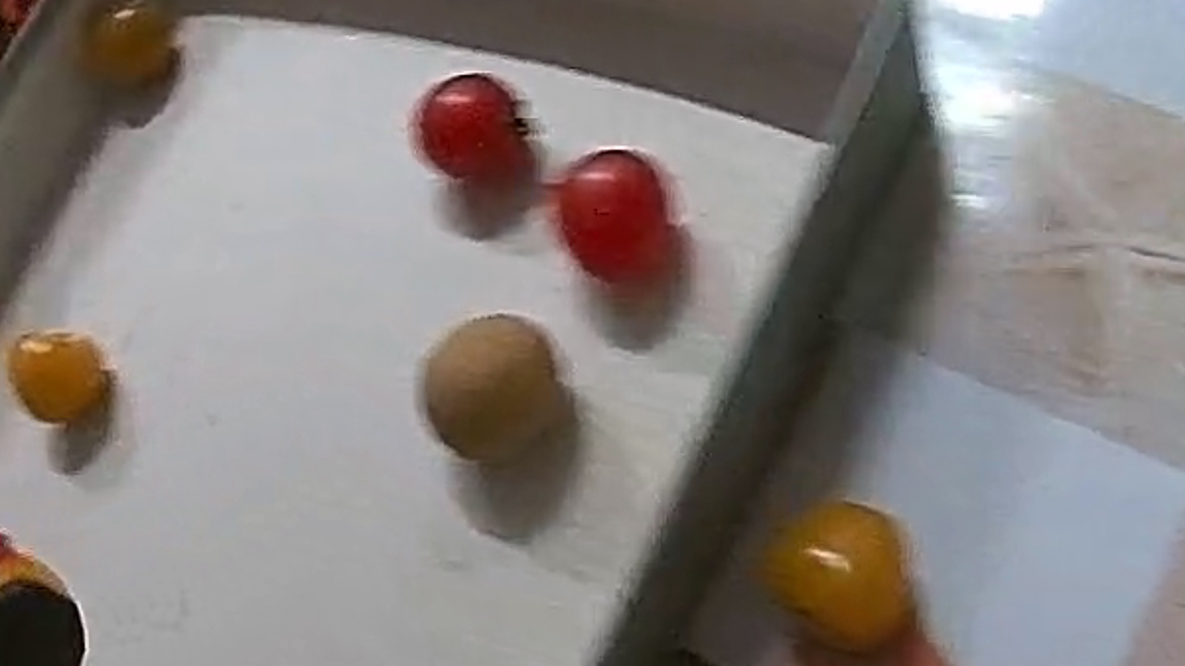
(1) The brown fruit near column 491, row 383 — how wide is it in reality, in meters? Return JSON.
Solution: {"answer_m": 0.024}
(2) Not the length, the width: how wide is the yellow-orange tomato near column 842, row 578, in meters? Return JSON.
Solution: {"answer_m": 0.021}
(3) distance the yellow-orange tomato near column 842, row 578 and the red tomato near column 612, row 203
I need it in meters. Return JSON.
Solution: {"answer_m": 0.076}
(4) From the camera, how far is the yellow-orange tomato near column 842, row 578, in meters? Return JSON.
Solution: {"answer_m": 0.181}
